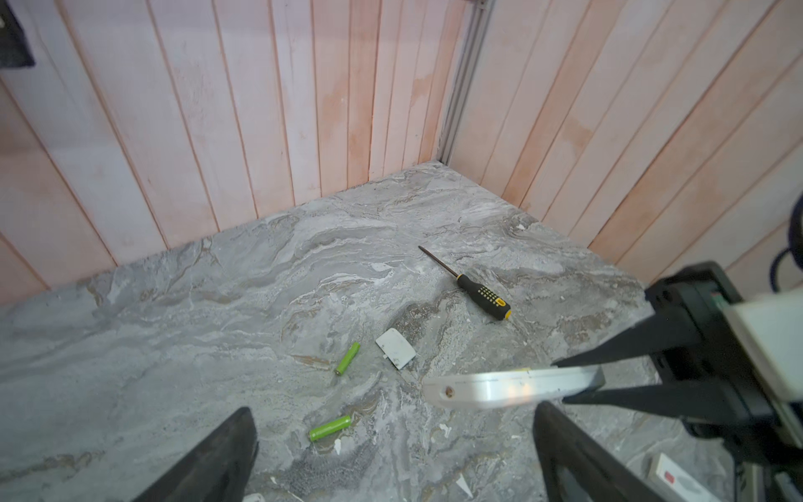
Query: How far must you still advance to be level with the green battery seen at 322,431?
Result: 12.2cm
Query: In the left-right direction, how far is the screwdriver seen at 486,298 from the fingers?
Result: right: 14.8cm
Query: How far sideways must you move the gripper to be aligned with the green battery seen at 322,431?
Result: left: 6.9cm
